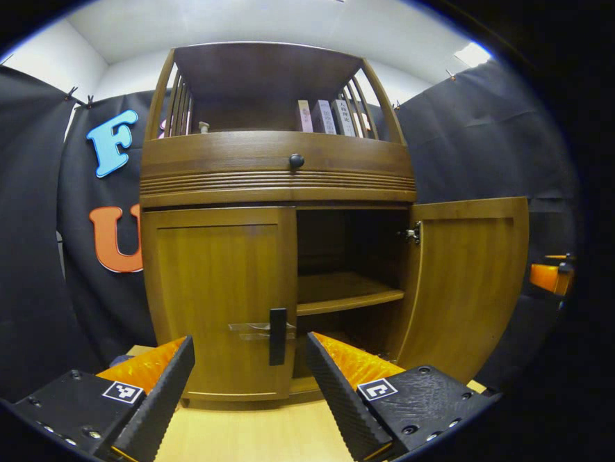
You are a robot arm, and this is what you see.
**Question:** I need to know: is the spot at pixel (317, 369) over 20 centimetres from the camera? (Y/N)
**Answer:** N.

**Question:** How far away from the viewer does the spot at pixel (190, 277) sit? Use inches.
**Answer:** Approximately 12.4 inches.

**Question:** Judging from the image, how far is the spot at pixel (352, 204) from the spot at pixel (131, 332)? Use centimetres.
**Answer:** Approximately 96.5 centimetres.

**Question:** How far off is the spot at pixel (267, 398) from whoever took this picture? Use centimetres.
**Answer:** Approximately 37.8 centimetres.

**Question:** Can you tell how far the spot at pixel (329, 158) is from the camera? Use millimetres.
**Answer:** Approximately 394 millimetres.

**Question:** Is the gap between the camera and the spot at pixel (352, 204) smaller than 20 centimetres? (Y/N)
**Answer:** N.

